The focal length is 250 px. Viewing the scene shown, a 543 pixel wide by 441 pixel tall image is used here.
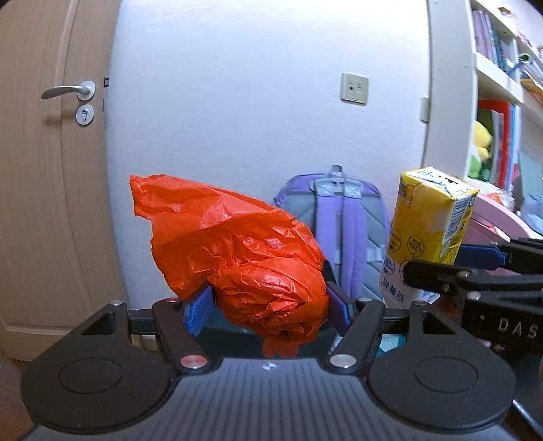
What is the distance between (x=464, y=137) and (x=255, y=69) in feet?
1.95

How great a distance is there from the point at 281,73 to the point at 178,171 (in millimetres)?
386

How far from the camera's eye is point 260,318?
0.13m

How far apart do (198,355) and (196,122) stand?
65.5 cm

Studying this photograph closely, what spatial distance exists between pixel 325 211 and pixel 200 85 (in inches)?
18.05

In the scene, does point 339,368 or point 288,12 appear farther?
point 288,12

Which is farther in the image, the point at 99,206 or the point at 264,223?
the point at 99,206

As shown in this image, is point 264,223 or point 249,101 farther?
point 249,101

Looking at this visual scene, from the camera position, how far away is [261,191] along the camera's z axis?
0.71m

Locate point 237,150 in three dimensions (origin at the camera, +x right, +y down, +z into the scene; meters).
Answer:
(-0.082, -0.202, 0.656)

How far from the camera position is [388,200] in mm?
750

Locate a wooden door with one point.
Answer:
[51, 169]

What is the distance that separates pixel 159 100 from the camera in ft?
1.89

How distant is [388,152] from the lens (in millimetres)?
690

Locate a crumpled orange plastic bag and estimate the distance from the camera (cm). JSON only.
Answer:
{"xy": [237, 254], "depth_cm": 13.7}

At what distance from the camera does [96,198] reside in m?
0.56

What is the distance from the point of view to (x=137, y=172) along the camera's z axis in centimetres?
64.2

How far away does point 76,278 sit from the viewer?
60.4 centimetres

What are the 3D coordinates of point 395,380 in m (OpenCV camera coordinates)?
(0.031, 0.038, 0.048)
